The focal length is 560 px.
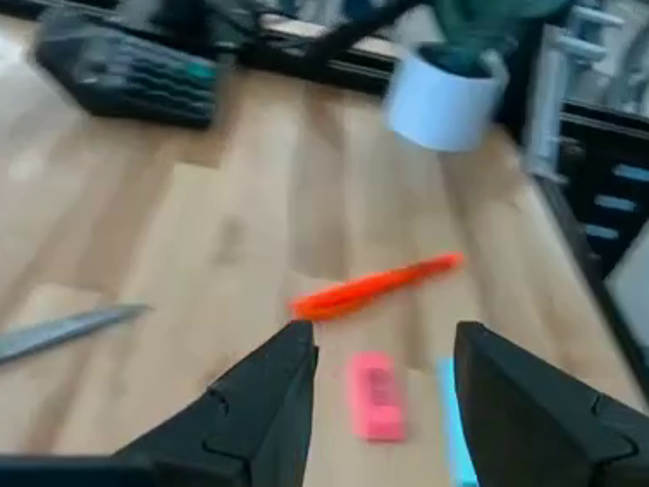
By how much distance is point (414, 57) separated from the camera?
1.682ft

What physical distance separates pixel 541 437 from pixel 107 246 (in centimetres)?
31.7

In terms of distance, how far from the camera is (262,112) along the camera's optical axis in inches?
20.49

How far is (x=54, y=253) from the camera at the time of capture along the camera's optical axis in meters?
0.329

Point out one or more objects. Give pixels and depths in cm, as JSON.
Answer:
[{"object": "tiny red eraser", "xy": [374, 398], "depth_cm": 29.3}, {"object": "orange-red pen", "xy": [374, 288], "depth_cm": 35.2}]

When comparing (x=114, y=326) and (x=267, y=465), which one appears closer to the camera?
(x=267, y=465)

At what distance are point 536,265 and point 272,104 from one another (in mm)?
284

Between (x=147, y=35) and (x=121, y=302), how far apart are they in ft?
1.094

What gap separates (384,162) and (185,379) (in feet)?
0.934

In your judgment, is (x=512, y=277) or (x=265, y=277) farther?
(x=512, y=277)

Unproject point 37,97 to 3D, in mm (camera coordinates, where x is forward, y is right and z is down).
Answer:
(459, -233, -119)

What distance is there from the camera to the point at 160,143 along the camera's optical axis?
44.3 centimetres

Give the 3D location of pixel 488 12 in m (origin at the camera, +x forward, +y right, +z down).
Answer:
(0.464, 0.137, -0.193)

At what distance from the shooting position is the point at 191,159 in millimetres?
435

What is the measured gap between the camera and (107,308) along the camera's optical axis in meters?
0.305

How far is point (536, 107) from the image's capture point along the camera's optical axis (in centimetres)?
55.9

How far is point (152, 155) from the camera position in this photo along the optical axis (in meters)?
0.427

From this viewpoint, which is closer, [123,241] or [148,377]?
[148,377]
